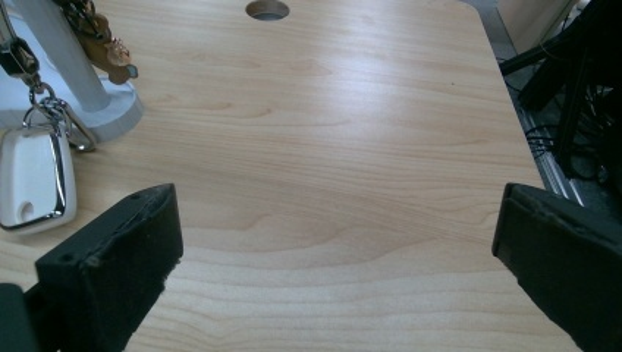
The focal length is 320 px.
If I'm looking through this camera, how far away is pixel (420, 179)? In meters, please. ~0.231 m.
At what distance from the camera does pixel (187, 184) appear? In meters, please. ~0.216 m.
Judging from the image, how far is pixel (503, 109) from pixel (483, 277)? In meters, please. ~0.169 m.
